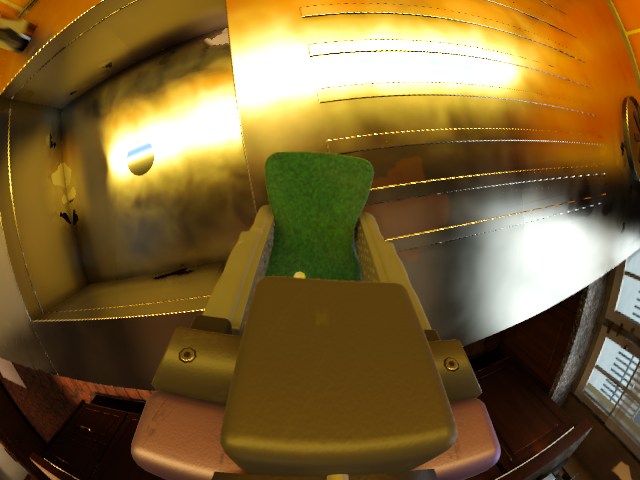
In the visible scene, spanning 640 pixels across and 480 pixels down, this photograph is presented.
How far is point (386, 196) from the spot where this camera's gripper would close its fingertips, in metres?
0.058

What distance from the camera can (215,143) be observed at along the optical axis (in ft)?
1.050

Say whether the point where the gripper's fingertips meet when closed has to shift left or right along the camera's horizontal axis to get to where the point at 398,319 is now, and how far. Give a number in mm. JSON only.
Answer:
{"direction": "right", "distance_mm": 16}

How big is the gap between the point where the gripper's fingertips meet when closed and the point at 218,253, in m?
0.237

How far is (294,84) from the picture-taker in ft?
0.545

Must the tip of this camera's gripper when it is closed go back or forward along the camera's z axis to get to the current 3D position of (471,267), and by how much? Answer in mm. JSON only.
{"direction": "forward", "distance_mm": 38}

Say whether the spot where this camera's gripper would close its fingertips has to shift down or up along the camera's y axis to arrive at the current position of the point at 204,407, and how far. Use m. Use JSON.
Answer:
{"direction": "down", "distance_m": 0.048}

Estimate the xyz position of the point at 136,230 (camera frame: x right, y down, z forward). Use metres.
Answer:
(-0.289, -0.015, 0.338)

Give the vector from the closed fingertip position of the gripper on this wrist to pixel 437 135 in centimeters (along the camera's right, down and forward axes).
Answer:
(9.4, -6.9, 0.9)

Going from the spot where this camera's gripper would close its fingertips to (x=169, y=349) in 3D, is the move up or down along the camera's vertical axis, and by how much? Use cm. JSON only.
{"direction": "down", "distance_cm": 4.0}

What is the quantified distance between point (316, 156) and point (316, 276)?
7.2cm

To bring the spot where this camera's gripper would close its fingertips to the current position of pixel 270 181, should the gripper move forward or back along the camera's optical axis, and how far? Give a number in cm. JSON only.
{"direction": "back", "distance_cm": 2.5}

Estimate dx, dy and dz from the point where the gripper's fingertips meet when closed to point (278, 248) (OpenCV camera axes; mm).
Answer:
(-22, 18, -16)

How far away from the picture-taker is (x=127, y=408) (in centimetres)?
131.0

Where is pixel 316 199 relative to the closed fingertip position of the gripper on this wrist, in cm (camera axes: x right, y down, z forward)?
(0.0, -1.0, -2.0)

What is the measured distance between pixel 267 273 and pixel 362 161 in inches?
3.45

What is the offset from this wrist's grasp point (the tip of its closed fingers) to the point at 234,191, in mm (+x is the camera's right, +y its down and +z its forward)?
(-114, -53, 168)

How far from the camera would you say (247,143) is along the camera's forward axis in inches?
6.85

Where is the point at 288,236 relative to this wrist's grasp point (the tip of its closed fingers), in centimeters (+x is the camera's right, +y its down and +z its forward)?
(-1.6, 1.1, -1.7)

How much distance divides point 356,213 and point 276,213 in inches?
1.83
